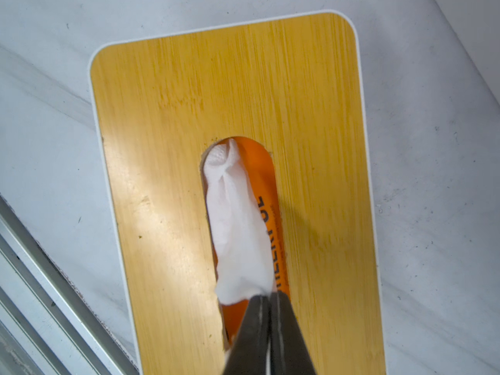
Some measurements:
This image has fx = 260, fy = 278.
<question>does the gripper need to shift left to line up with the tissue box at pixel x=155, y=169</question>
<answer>yes</answer>
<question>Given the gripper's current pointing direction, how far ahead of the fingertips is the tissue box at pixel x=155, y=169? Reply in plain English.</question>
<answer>In the gripper's forward direction, the gap from the tips to the tissue box at pixel x=155, y=169 measures 0.047 meters.</answer>
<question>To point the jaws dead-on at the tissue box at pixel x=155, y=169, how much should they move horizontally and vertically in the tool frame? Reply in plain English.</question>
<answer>The in-plane displacement from the gripper axis to the tissue box at pixel x=155, y=169 amounts to 0.055 meters left and 0.029 meters up.</answer>
